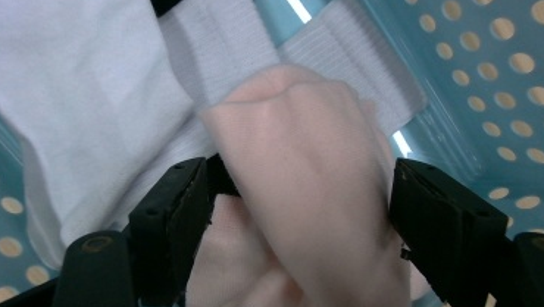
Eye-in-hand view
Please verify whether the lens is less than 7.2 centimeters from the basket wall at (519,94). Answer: No
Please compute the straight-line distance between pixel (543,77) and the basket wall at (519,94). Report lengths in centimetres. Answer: 1.3 centimeters
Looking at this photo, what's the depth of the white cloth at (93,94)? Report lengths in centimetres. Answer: 12.9 centimeters
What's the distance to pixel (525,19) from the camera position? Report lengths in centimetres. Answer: 10.9 centimeters
